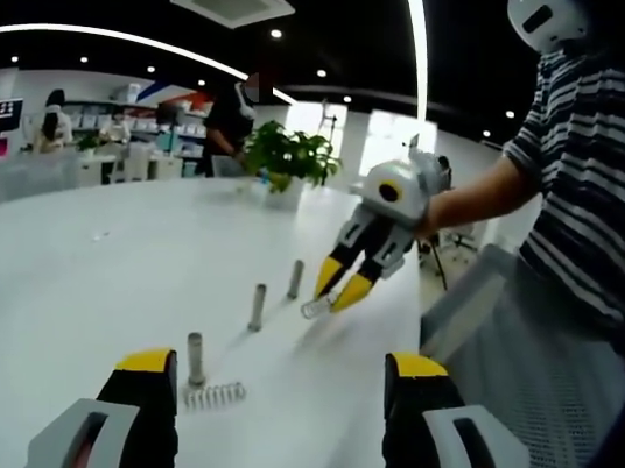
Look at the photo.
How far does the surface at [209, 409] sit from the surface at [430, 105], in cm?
498.5

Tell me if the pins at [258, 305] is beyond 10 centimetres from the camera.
Yes

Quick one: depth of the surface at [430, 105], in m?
3.767

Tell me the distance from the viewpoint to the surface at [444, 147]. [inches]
166.4

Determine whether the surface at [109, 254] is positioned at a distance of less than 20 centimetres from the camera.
No

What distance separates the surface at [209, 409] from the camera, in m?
0.151

